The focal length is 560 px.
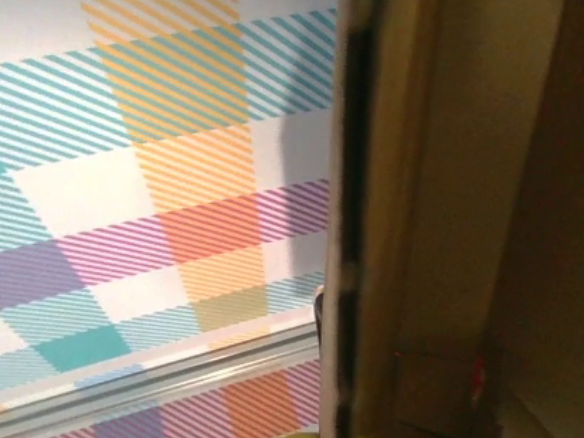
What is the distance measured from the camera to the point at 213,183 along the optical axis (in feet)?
1.56

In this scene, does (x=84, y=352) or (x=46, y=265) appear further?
(x=84, y=352)

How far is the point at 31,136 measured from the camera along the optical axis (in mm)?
384

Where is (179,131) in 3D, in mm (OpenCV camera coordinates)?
(-82, -64, 416)

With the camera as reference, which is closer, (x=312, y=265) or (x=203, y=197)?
(x=203, y=197)

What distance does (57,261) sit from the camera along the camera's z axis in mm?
501

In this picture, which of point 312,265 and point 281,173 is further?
point 312,265

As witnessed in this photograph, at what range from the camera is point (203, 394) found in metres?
0.75

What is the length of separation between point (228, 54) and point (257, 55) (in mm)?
19

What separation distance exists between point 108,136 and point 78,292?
0.21 metres

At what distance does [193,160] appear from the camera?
1.461ft

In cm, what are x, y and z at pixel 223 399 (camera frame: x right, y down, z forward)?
(-9.3, 24.5, 74.9)

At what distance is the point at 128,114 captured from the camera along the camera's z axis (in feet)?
1.28

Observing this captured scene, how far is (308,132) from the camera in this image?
17.90 inches

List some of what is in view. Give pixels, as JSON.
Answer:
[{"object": "upright cardboard wall", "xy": [353, 199]}]

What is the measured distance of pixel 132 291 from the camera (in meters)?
0.57

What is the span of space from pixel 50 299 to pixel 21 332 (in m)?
0.07

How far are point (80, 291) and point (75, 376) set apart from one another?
204 millimetres
